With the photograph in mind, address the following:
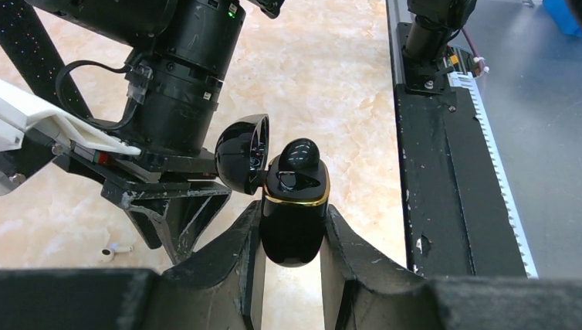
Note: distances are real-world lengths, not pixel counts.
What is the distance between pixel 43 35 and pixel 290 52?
34.7cm

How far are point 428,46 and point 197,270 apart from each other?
1.785 feet

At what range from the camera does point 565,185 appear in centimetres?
41.1

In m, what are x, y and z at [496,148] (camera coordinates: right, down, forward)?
(0.276, -0.022, 0.445)

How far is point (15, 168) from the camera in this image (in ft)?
0.51

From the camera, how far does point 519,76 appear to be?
548 mm

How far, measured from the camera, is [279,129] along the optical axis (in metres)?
0.45

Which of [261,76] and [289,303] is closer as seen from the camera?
[289,303]

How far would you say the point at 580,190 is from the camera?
40.8 centimetres

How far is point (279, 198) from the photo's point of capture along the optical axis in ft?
0.33

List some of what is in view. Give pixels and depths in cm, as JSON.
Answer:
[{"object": "black charging case", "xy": [292, 238], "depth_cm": 10.6}, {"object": "black base rail", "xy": [438, 176], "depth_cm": 41.1}]

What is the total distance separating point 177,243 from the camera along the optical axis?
25.8cm

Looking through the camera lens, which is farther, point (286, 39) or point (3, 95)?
point (286, 39)

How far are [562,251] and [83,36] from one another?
741 mm

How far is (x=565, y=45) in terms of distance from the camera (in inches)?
24.27

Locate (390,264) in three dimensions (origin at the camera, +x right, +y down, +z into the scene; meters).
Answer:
(0.025, 0.024, 0.081)

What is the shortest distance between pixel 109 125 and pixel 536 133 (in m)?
0.53

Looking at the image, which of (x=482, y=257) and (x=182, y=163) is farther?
(x=482, y=257)
